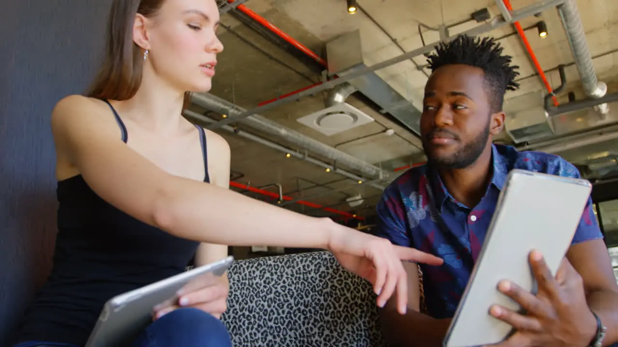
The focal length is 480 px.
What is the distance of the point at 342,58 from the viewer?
15.7ft

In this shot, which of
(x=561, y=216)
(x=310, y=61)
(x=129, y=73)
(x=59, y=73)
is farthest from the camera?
(x=310, y=61)

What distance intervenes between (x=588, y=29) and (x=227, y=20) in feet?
12.3

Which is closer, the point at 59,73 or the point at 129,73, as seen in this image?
the point at 129,73

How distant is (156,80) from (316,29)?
3852 mm

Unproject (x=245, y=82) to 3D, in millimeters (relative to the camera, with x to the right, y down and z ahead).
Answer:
(-733, -1048, 5492)

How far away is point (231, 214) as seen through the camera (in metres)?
0.62

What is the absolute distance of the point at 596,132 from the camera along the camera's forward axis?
7105 mm

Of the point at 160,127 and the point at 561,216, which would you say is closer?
the point at 561,216

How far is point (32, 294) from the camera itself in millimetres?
1187

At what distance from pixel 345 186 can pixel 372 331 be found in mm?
8982

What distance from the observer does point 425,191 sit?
1.47 meters

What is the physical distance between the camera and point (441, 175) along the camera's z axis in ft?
4.98

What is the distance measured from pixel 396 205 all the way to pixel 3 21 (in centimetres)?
119

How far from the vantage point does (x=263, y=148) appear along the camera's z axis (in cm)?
745

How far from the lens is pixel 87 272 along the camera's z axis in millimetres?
870

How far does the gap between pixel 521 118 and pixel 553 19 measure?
5.65 ft

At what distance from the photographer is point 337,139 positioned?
7316 mm

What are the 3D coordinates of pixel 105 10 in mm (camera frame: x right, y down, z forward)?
(-645, -515, 1516)

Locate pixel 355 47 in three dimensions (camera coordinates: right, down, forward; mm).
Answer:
(455, -1245, 4727)

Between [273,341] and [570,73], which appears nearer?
[273,341]

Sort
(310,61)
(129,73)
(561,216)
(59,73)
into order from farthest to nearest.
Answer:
(310,61) > (59,73) > (129,73) > (561,216)

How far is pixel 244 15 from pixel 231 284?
3.21m
